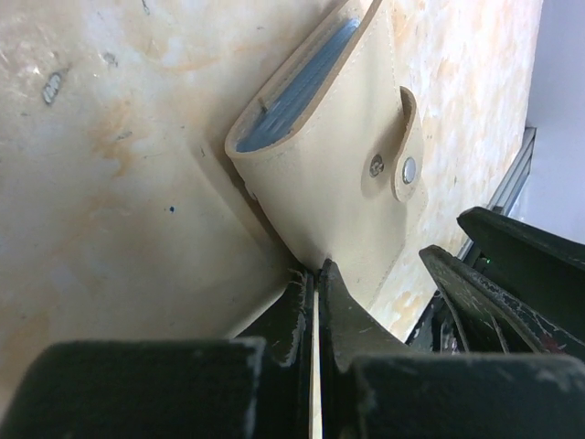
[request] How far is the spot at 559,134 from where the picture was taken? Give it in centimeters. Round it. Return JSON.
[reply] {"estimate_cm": 55}
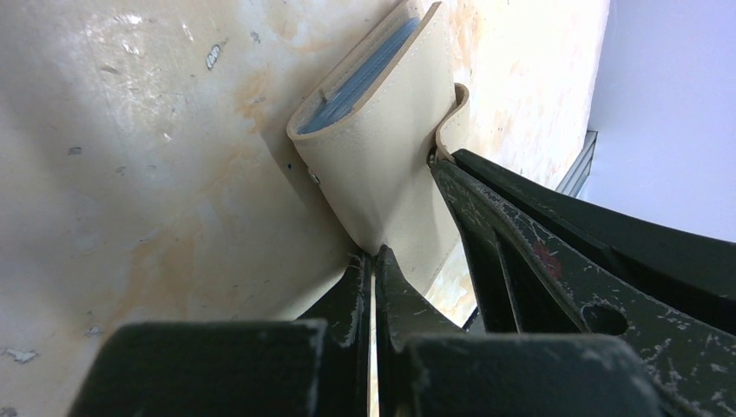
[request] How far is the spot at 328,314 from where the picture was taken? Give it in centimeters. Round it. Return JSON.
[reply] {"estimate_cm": 8}
